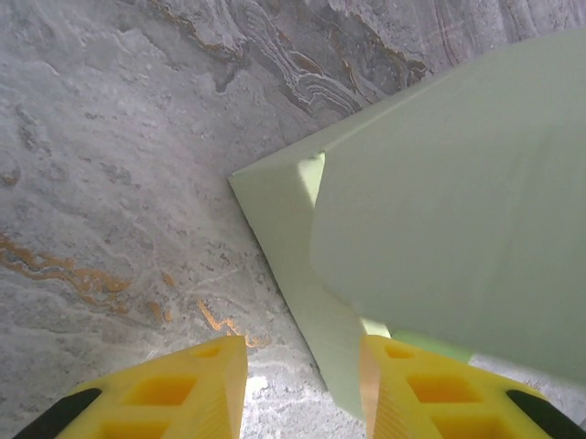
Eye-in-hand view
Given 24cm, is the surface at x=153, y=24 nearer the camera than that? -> Yes.
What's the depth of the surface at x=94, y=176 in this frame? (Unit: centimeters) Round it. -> 9cm.
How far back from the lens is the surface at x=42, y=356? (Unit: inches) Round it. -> 3in.
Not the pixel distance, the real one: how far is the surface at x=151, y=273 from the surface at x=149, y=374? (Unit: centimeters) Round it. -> 4cm.
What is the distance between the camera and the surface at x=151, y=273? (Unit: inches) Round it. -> 4in.
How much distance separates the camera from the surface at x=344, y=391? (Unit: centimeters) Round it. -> 14cm.
